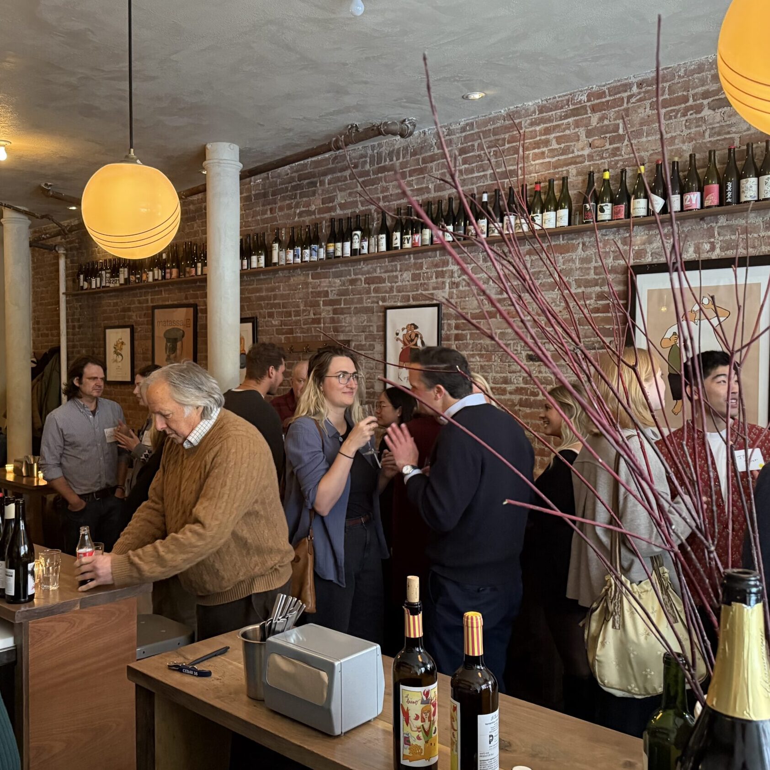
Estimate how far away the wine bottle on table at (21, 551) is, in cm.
242.6
